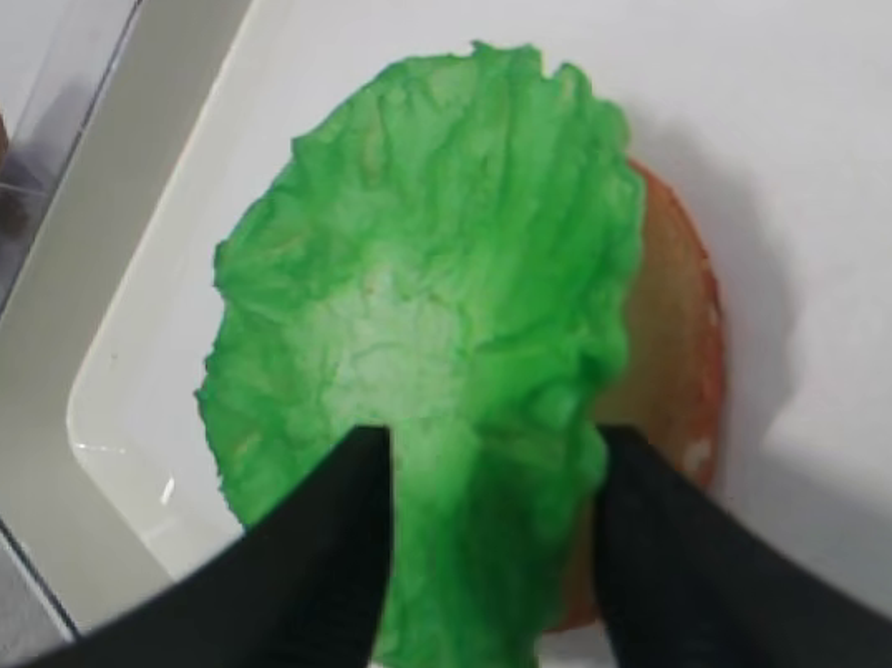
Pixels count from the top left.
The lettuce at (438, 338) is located twenty-three millimetres from the end effector's fingertips.
